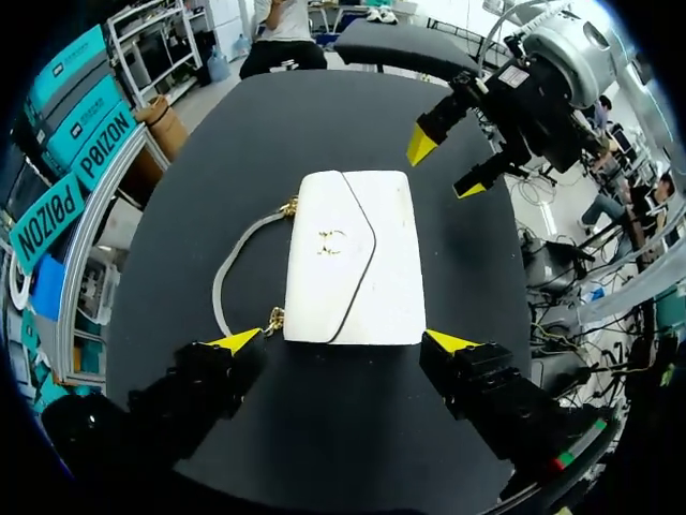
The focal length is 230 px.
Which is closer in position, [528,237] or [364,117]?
[364,117]

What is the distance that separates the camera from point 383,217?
0.240 meters

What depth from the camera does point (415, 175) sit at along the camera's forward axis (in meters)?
0.332

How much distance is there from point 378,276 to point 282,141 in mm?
310

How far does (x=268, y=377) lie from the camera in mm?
224

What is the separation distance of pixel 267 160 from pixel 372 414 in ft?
1.315

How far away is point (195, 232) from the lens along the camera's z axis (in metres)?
0.297

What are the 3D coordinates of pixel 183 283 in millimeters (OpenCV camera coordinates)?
(-227, 41, 265)

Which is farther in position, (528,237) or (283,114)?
(528,237)

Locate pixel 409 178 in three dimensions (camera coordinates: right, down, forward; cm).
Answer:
(10.5, -11.9, 32.9)

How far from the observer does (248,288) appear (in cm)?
26.4

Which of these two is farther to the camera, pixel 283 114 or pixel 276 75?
pixel 276 75

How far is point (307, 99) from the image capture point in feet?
1.413

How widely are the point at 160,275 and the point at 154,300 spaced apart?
0.042 m

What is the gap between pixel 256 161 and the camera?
13.71 inches

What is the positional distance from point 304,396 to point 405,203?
245 millimetres

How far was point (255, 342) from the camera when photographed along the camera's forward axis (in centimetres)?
9.4
